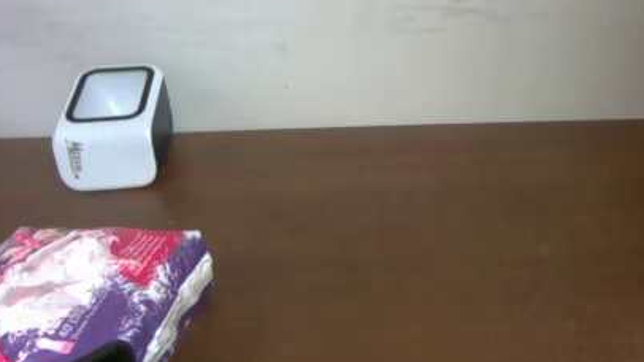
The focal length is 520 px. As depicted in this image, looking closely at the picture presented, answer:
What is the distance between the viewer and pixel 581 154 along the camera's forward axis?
20.64 inches

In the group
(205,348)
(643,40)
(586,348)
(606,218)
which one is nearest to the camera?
(586,348)

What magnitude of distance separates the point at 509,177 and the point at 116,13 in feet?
1.491

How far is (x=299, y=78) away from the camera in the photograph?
61.0 cm

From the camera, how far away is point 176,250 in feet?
1.121

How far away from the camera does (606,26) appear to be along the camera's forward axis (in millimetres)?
548

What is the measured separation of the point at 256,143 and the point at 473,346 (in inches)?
14.60

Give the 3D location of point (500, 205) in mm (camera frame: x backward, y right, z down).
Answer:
(-452, 163, 22)

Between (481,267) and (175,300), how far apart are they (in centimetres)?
21.5

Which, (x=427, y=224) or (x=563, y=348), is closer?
(x=563, y=348)

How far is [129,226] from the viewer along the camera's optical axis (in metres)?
0.475

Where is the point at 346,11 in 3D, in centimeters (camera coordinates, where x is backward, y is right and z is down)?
(-56.7, 2.9, -18.6)

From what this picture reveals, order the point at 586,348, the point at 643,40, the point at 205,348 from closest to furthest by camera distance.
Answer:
1. the point at 586,348
2. the point at 205,348
3. the point at 643,40

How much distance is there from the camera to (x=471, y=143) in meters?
0.567

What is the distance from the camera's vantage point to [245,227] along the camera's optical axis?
0.456m

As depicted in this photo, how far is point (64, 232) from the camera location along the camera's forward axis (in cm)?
35.6

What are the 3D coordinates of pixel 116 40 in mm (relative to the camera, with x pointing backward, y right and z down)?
(-605, -225, -156)

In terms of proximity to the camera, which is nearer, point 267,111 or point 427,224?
point 427,224

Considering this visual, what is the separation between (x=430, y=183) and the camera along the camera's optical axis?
1.632ft

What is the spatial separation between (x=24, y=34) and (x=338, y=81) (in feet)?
1.138

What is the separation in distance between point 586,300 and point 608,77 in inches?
14.05

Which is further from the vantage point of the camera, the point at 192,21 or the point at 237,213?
the point at 192,21
